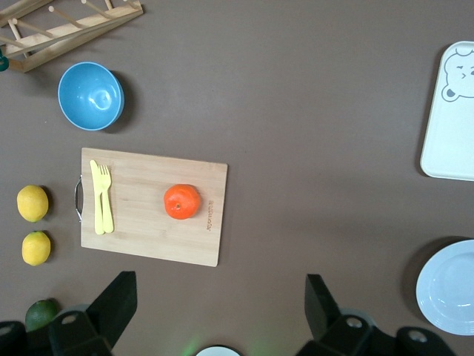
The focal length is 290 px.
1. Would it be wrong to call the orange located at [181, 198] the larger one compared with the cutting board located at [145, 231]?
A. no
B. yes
B.
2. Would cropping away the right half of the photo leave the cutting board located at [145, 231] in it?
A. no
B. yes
B.
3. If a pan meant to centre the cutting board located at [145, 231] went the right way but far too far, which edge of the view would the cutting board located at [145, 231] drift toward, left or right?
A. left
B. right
B.
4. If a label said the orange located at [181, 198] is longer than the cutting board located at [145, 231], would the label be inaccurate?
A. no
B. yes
B.
